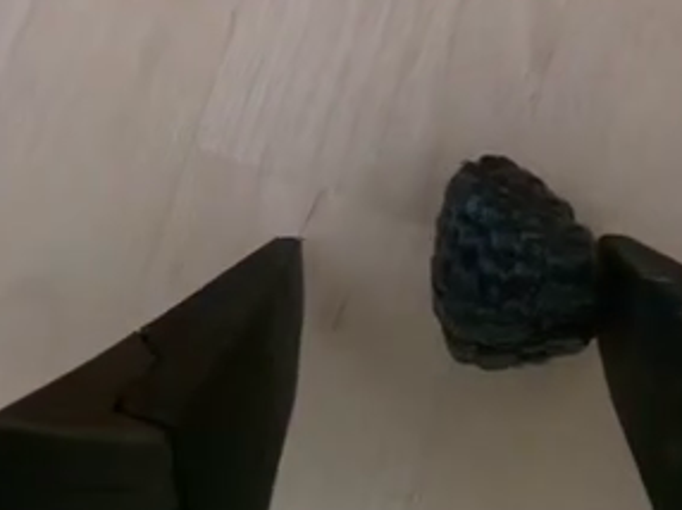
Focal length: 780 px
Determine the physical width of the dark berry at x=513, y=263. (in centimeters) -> Just about 2.0 cm.
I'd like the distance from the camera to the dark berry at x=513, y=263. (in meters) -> Around 0.092 m.
